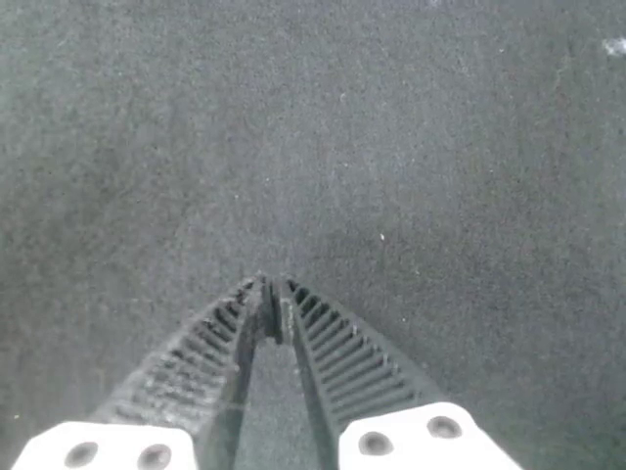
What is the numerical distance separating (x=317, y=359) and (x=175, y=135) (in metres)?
0.09

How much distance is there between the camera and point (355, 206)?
0.15 meters

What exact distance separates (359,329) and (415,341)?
5.3cm

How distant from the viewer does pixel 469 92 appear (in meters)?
0.15

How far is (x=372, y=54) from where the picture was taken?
6.08 inches

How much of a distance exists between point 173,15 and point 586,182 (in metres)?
0.15

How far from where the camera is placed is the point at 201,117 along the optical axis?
5.95 inches

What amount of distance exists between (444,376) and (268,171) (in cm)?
8.9

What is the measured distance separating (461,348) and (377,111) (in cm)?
8.4

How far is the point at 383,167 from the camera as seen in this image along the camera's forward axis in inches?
5.96

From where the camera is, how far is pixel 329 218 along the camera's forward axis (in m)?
0.15

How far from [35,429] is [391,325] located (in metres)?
0.12

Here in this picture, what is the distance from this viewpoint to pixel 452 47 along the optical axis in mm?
155

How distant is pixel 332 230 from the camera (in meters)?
0.15

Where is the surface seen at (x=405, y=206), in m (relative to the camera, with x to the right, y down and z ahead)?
(0.033, -0.007, 0.151)

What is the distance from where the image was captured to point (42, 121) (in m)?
0.15

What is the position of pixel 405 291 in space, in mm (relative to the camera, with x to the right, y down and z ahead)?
(33, 21, 148)

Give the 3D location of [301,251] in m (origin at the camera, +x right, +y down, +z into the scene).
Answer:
(-0.002, 0.008, 0.148)
